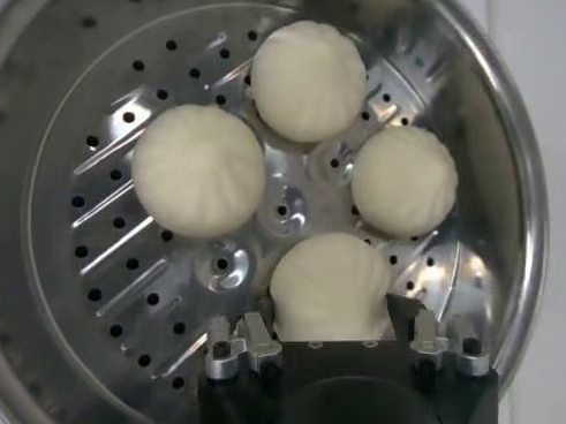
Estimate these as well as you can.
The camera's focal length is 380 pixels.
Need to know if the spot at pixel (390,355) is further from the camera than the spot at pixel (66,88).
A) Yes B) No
B) No
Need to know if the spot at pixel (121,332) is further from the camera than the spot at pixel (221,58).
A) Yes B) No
B) No
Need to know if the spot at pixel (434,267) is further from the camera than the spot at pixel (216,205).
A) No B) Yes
B) Yes
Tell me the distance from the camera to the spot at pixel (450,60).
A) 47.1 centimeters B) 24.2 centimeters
B) 24.2 centimeters
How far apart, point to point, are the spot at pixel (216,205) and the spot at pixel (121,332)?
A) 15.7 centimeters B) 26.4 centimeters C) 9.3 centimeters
C) 9.3 centimeters
